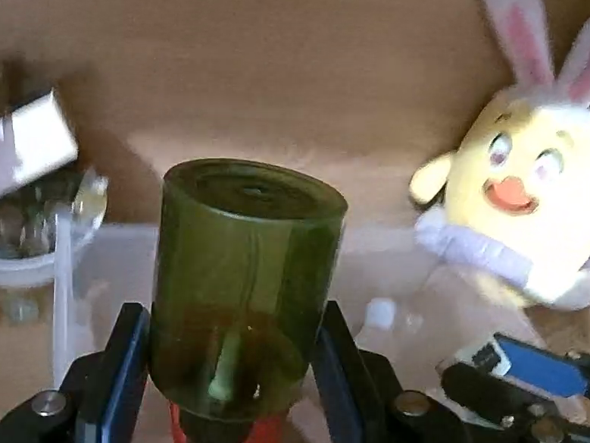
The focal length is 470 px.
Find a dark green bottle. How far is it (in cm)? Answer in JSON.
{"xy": [251, 236], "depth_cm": 8.4}
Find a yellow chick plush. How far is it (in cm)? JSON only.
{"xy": [532, 181], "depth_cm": 29.1}
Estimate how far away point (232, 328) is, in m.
0.090
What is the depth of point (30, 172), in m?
0.226
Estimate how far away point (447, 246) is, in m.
0.304
